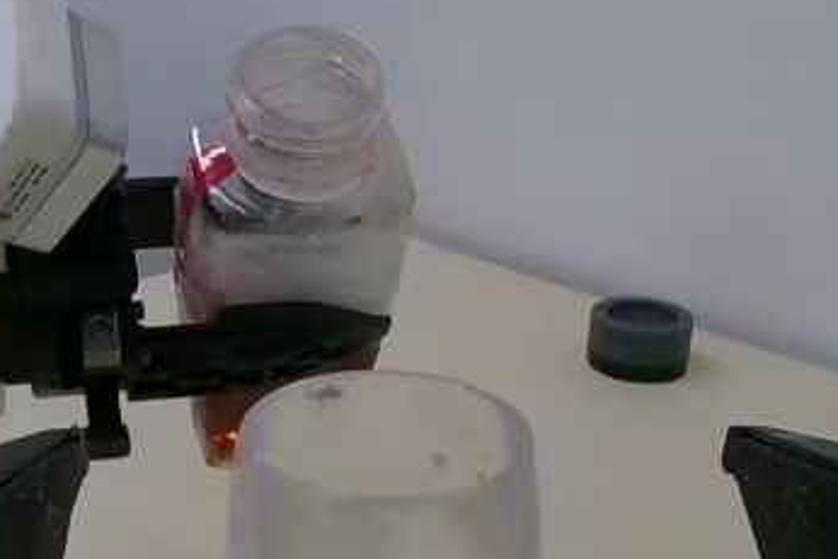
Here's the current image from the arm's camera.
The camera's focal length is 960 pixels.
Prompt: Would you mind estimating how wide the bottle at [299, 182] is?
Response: Best guess: 5.5 centimetres.

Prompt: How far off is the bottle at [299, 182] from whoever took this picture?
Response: About 22.0 centimetres from the camera.

